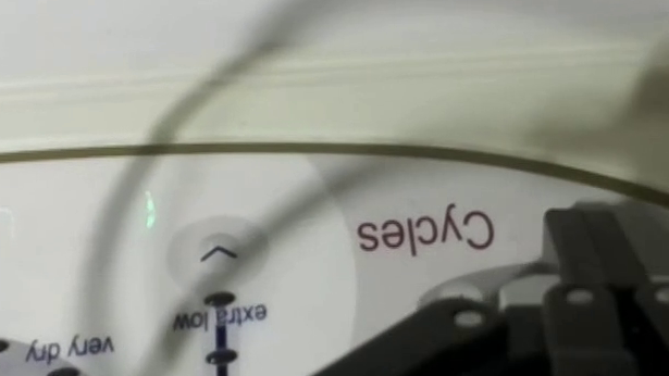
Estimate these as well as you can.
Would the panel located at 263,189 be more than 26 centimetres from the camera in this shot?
no
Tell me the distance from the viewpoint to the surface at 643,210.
about 17.8 centimetres
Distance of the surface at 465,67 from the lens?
about 20.4 centimetres
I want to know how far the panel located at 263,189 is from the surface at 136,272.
about 3.2 centimetres
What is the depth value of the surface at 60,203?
about 18.8 centimetres
